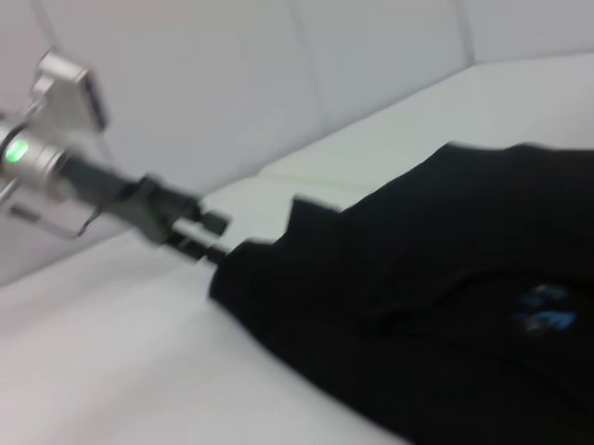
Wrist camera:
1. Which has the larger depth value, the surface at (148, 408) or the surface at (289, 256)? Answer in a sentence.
It would be the surface at (289, 256).
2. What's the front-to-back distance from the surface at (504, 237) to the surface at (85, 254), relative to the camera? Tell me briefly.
Roughly 31.0 cm.
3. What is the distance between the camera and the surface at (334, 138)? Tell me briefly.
Close to 99.4 cm.
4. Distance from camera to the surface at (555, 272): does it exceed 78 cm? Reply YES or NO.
NO
